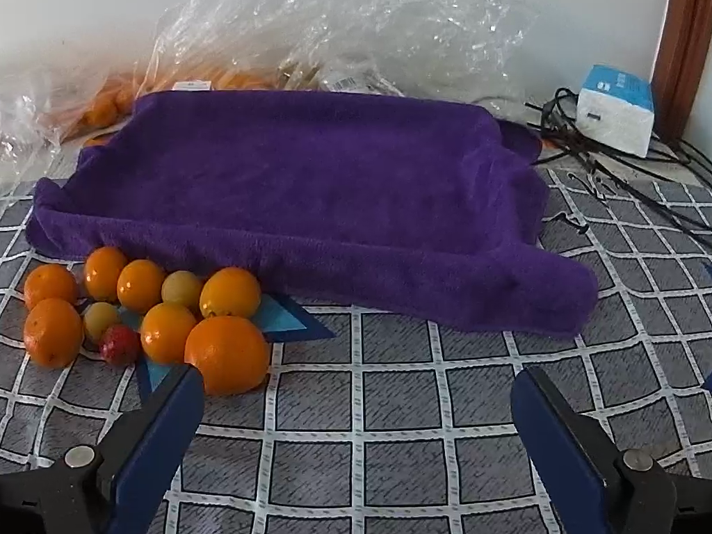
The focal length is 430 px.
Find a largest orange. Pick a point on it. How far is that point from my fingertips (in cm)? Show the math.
Where the fingertips would meet: at (360, 372), depth: about 12.9 cm
Largest orange: at (230, 352), depth: about 19.1 cm
Ahead = object depth - fingertip depth = 19.1 - 12.9 = 6.2 cm
Right of the fingertips: about -6.0 cm
Down from the fingertips: about 0.9 cm
Distance = sqrt(ahead^2 + right^2 + down^2) = sqrt(6.2^2 + (-6.0)^2 + 0.9^2) = 8.7 cm
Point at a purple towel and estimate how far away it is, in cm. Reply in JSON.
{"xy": [404, 205], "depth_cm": 30.8}
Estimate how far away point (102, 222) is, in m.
0.247
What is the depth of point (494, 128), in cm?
34.0
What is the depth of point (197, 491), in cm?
16.4
